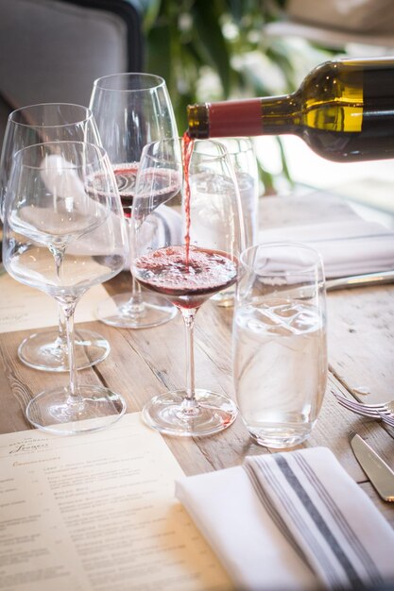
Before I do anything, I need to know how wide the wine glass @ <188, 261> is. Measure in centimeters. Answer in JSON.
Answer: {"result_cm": 8.0}
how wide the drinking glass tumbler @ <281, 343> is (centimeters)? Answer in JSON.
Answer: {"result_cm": 6.6}
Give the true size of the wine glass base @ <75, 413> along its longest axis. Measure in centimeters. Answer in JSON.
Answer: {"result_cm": 7.8}
